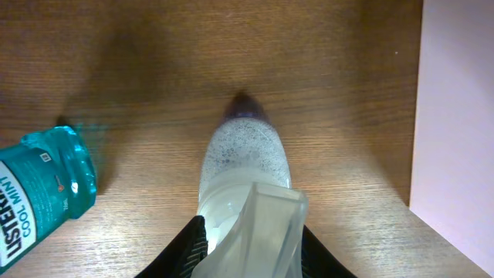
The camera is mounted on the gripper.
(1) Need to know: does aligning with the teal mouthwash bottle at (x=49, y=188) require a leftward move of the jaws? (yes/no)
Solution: Yes
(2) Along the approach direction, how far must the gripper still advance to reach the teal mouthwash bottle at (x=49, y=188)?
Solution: Around 6.7 centimeters forward.
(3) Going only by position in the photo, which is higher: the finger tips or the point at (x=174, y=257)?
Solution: In the photo, the finger tips appear higher than the point at (x=174, y=257).
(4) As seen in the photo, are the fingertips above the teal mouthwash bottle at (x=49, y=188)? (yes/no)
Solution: No.
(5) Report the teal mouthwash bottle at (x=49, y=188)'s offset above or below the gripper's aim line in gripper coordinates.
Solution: You'd move 3.3 centimeters down.
